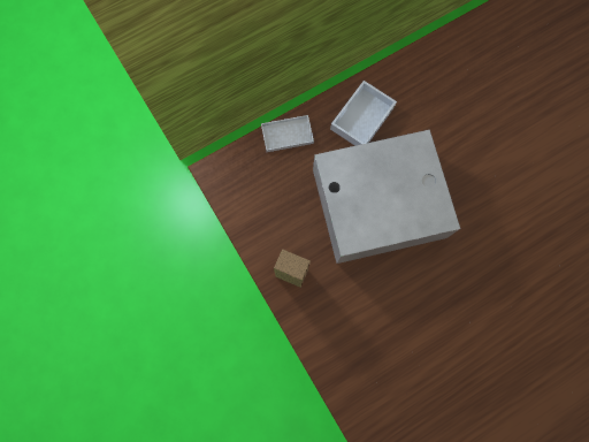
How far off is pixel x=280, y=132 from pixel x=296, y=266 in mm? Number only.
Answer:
253
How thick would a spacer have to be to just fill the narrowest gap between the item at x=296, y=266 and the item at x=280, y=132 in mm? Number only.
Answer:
178
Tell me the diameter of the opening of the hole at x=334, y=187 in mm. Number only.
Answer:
17
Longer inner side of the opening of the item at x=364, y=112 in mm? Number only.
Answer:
86
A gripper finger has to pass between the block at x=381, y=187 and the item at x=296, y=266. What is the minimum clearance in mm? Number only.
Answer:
45
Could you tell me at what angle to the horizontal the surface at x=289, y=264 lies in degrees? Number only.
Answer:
0
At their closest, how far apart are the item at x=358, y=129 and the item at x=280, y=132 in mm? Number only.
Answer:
32
